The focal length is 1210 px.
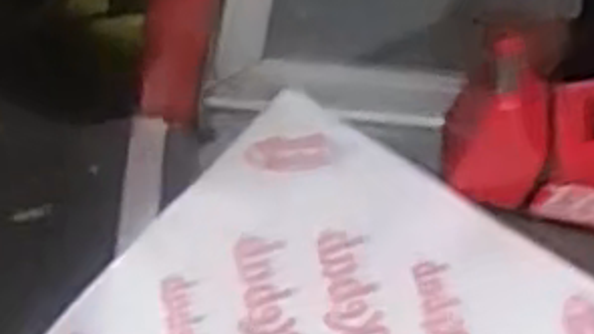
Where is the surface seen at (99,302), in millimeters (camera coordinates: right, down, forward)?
(-102, 71, 621)

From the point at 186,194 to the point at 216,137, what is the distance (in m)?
0.050

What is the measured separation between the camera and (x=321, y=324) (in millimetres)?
634

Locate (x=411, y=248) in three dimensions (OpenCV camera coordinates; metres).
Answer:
(0.062, 0.044, 0.668)

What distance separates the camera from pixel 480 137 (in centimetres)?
68.2

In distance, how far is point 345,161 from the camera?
704 millimetres

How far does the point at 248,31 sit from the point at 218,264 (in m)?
0.137

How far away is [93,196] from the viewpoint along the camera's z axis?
6.551 ft

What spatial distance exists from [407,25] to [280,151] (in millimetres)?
339

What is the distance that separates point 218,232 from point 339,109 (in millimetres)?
124

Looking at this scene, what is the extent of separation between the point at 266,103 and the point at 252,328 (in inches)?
6.26

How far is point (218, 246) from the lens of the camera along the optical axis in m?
0.647

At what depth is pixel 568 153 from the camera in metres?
0.672

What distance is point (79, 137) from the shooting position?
204.2 centimetres

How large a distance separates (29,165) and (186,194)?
1.407 meters

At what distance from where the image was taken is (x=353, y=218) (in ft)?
2.215

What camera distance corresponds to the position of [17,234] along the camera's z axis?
1.966 m

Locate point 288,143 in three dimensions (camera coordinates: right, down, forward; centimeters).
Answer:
(-0.5, -1.3, 70.0)
